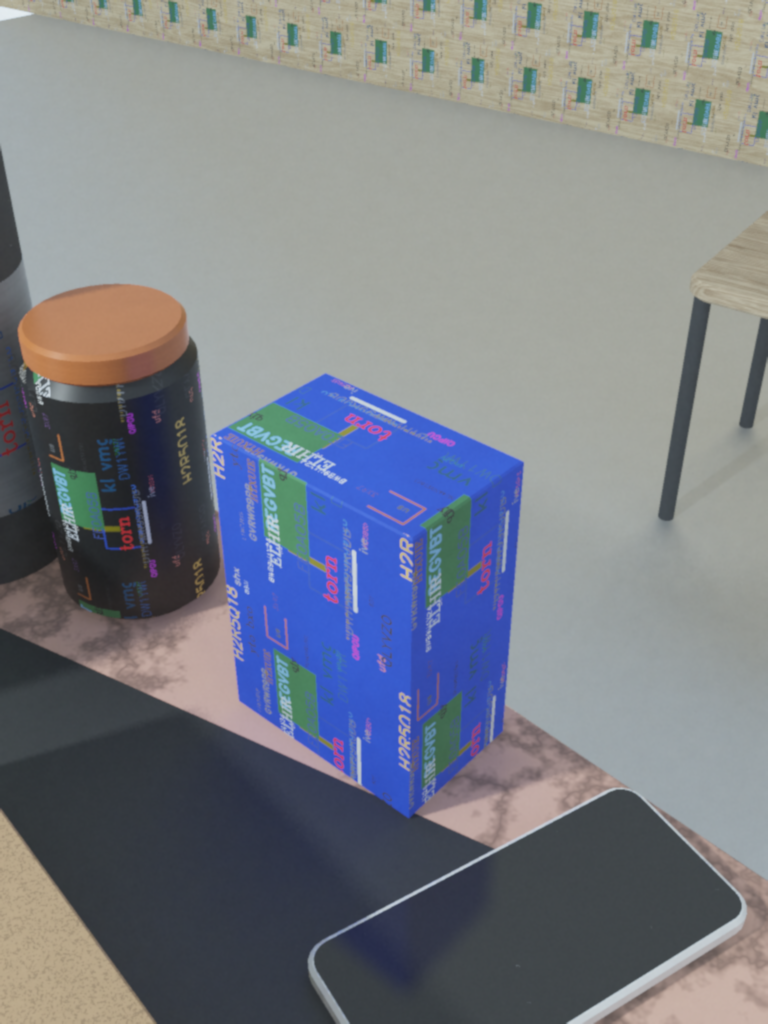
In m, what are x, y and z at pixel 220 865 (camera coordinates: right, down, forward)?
(-0.063, 0.137, 0.457)

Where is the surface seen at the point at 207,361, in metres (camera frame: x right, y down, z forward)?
(-0.388, -0.330, 2.587)

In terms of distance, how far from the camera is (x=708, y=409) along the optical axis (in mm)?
2415

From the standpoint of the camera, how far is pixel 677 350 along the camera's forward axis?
8.593 ft

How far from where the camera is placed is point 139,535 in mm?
539

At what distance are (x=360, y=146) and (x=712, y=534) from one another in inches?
83.72

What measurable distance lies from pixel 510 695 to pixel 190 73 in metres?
3.349

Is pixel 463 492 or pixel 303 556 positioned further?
pixel 303 556

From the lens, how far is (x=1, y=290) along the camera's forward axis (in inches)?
20.68

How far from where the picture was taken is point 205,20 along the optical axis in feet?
14.938

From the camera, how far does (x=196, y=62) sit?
14.695 ft

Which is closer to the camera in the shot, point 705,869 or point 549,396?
point 705,869

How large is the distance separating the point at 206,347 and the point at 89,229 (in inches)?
30.75

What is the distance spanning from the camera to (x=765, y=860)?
1.514 metres

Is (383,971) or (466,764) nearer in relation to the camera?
(383,971)

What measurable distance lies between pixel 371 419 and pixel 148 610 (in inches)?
6.95

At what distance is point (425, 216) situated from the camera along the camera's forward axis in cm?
324.7
